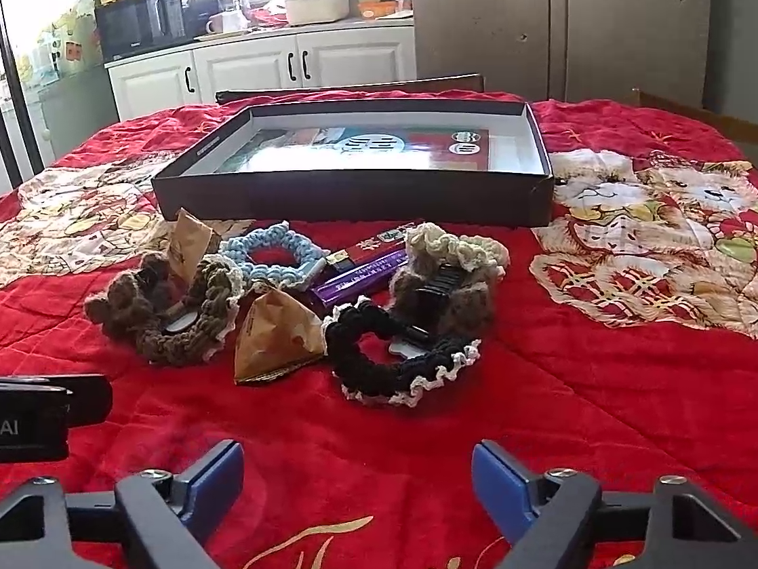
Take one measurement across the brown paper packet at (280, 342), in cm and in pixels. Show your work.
Real span: about 4.3 cm
Edge pixels: (280, 289), (280, 376)
Span in pixels = 376 - 289 = 87 px
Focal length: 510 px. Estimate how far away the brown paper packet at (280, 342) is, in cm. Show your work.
Depth = focal length * real span / span in pixels = 510 * 4.3 / 87 = 25.2 cm
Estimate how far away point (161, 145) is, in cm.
59.4
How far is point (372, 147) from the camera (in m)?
0.479
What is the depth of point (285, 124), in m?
0.547
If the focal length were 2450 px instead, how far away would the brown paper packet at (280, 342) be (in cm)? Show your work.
Depth = focal length * real span / span in pixels = 2450 * 4.3 / 87 = 121.1 cm
